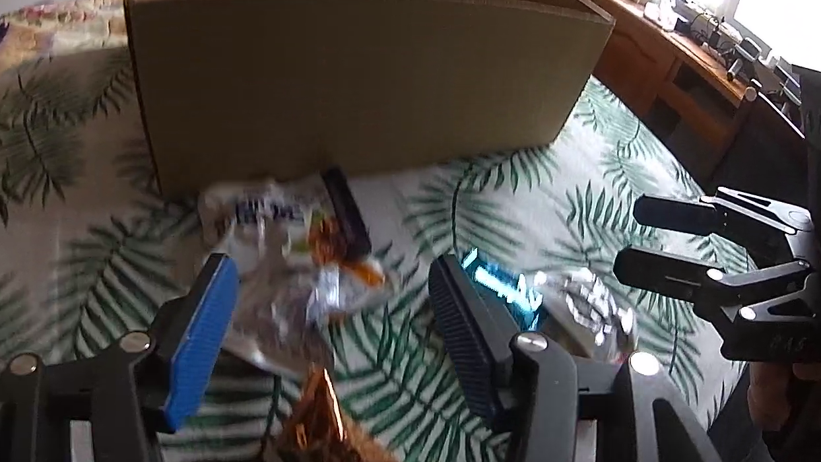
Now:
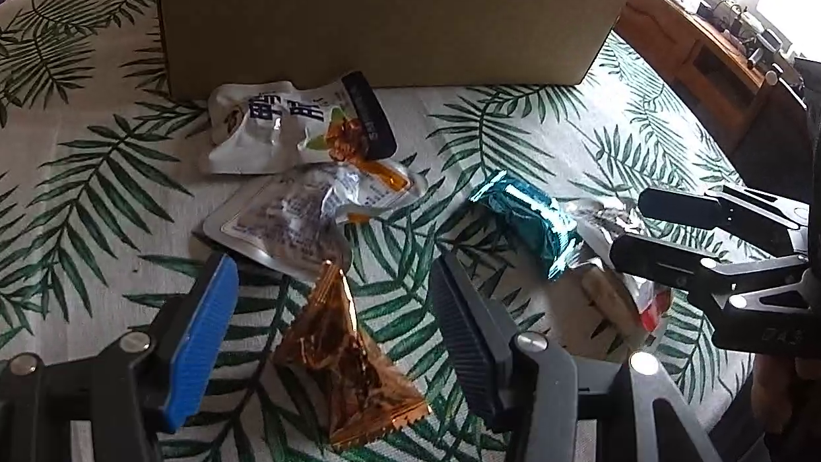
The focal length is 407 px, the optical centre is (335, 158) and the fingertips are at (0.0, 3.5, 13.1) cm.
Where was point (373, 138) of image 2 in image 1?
[351, 239]
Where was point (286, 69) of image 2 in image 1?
[267, 168]
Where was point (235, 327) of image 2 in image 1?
[238, 415]
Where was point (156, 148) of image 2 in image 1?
[153, 251]
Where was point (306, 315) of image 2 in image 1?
[298, 409]
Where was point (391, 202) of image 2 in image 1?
[368, 299]
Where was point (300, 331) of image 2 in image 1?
[294, 421]
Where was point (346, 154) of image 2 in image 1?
[326, 255]
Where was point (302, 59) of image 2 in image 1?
[283, 152]
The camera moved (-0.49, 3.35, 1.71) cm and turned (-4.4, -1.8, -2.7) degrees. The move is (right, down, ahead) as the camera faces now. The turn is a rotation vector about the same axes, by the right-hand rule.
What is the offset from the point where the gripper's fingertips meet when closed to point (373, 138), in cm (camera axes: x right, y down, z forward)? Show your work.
In image 1: (351, 239)
Lens distortion: small
Without the rotation = (351, 239) rotated by (4.4, 1.8, 2.7) degrees = (360, 208)
Shift in y = 208 - 138 = 70 px
Pixels from centre = 208 - 158 = 50 px
Depth = (focal length · move down - pixels from centre · move ahead) / shift = (407 · 3.35 - 50 · 1.71) / 70 = (1363.45 - 85.5) / 70 = 1277.95 / 70 = 18.3 cm
Right of the camera = (x - centre x) · depth / focal length = (373 - 335) · 18.3 / 407 = 1.7 cm
Down from the camera = (y - centre y) · depth / focal length = (138 - 158) · 18.3 / 407 = -0.9 cm
Offset = (right, down, depth) - fingertips = (1.7, -0.9, 18.3) - (0.0, 3.5, 13.1) = (1.7, -4.4, 5.2) cm
Is that point where the fingertips would close? no
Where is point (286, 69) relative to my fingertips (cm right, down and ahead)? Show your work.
In image 1: (267, 168)
Lens distortion: small
Without the rotation = (267, 168) rotated by (4.4, 1.8, 2.7) degrees = (280, 134)
Shift in y = 134 - 69 = 65 px
Pixels from centre = 134 - 158 = -24 px
Depth = (focal length · move down - pixels from centre · move ahead) / shift = (407 · 3.35 - (-24) · 1.71) / 65 = (1363.45 - (-41.04)) / 65 = 1404.49 / 65 = 21.6 cm
Right of the camera = (x - centre x) · depth / focal length = (286 - 335) · 21.6 / 407 = -2.6 cm
Down from the camera = (y - centre y) · depth / focal length = (69 - 158) · 21.6 / 407 = -4.7 cm
Offset = (right, down, depth) - fingertips = (-2.6, -4.7, 21.6) - (0.0, 3.5, 13.1) = (-2.6, -8.2, 8.5) cm
Is that point where the fingertips would close? no
